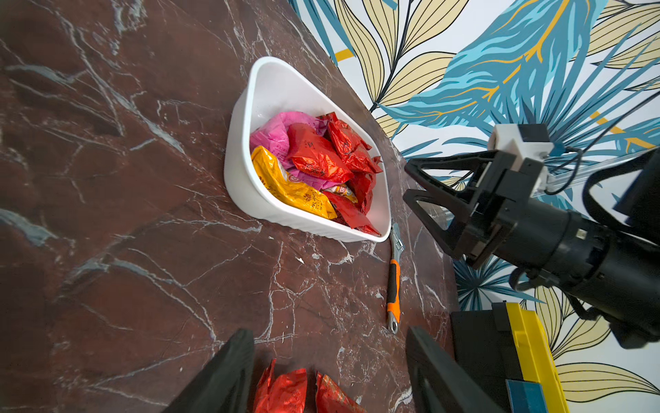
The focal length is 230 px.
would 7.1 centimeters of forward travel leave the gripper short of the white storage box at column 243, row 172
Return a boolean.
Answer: true
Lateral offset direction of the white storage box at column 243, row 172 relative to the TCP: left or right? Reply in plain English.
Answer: Horizontally, the white storage box at column 243, row 172 is offset from the gripper to the left.
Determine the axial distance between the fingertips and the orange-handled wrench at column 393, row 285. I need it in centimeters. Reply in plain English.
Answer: For the fingertips to be even with the orange-handled wrench at column 393, row 285, the arm must advance 24.6 centimeters.
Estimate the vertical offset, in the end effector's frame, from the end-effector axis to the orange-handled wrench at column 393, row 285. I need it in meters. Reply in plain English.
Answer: The up/down offset of the orange-handled wrench at column 393, row 285 from the tool axis, in the end effector's frame, is 0.219 meters down.
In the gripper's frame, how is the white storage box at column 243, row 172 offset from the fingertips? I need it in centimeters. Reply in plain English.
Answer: In gripper coordinates, the offset from the fingertips to the white storage box at column 243, row 172 is 7.2 centimeters left, 2.4 centimeters up and 12.2 centimeters forward.
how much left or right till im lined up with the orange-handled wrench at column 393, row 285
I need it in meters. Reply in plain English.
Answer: The horizontal offset in the image from the tool tip to the orange-handled wrench at column 393, row 285 is 0.115 meters right.
